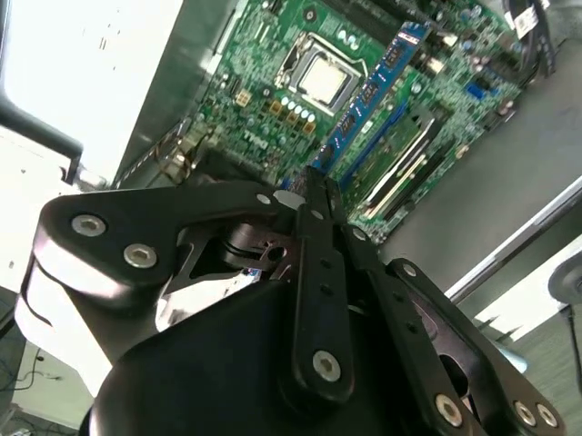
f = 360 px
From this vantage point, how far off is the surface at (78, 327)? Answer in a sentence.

Seen from the camera, the surface at (78, 327) lies at a depth of 2.8 in.

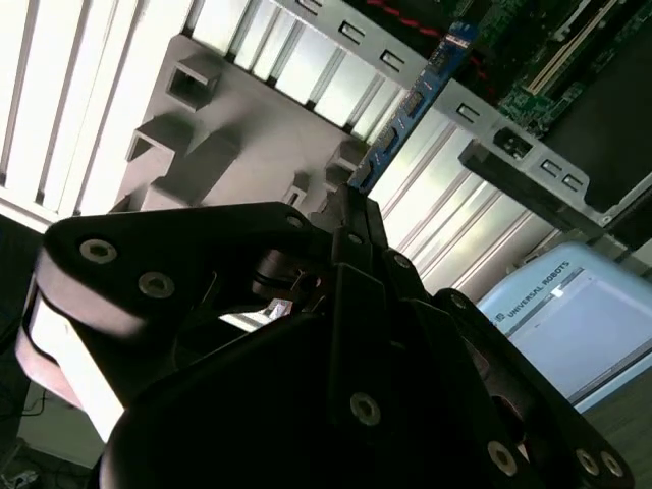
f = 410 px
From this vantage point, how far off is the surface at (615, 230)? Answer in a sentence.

Seen from the camera, the surface at (615, 230) lies at a depth of 8.7 in.

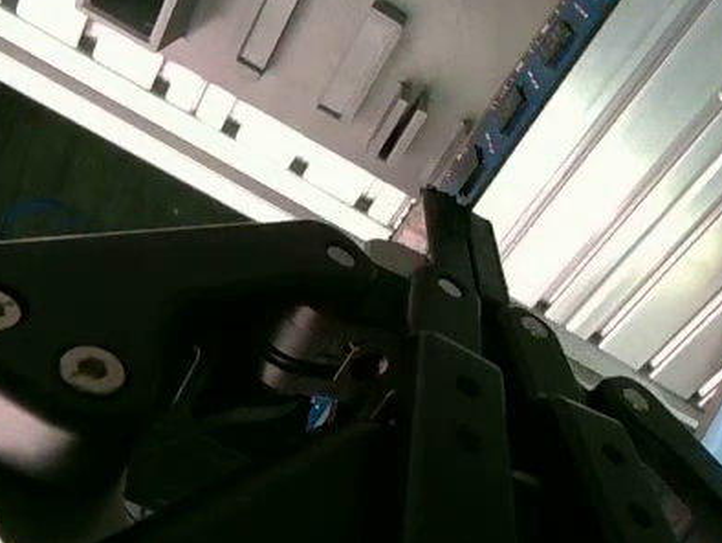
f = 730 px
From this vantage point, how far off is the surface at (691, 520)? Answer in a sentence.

Seen from the camera, the surface at (691, 520) lies at a depth of 4.2 in.

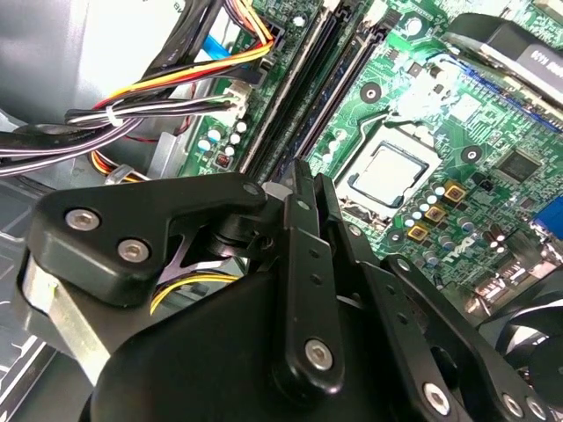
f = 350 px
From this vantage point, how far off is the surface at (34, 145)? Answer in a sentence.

Seen from the camera, the surface at (34, 145) lies at a depth of 6.0 in.

